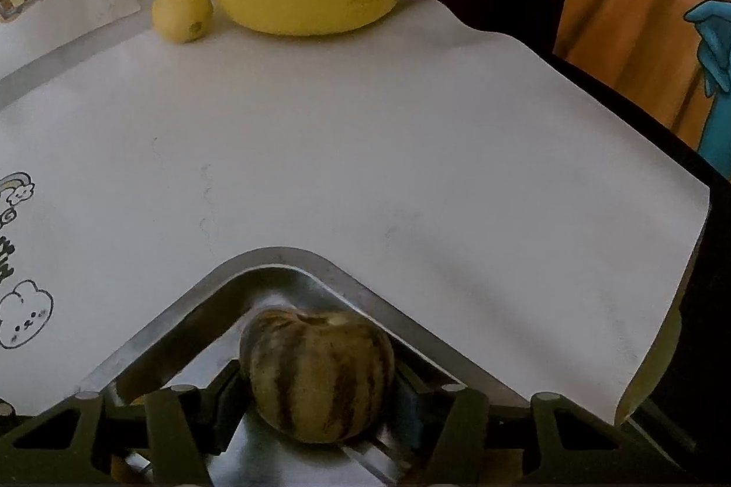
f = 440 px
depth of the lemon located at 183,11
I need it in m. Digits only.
0.317
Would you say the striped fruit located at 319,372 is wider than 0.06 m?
Nope
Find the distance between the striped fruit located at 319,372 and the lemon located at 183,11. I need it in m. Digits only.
0.340
